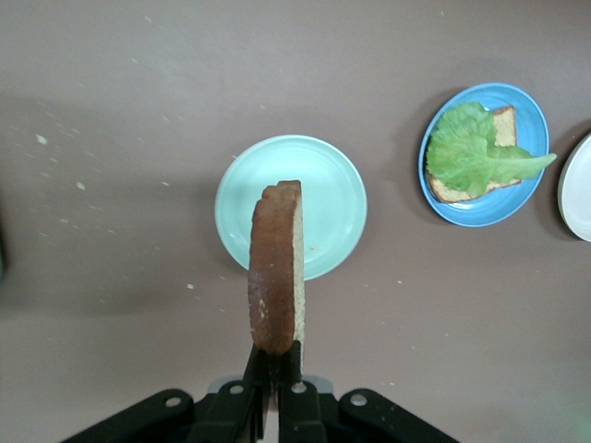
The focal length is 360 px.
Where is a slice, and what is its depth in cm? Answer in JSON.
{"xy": [275, 269], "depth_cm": 14.1}
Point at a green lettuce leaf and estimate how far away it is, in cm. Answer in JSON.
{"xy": [464, 157], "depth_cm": 47.2}
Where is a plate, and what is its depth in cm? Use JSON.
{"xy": [333, 189], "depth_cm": 48.7}
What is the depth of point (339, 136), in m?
0.479
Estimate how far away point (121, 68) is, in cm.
41.4
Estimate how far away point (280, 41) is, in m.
0.434
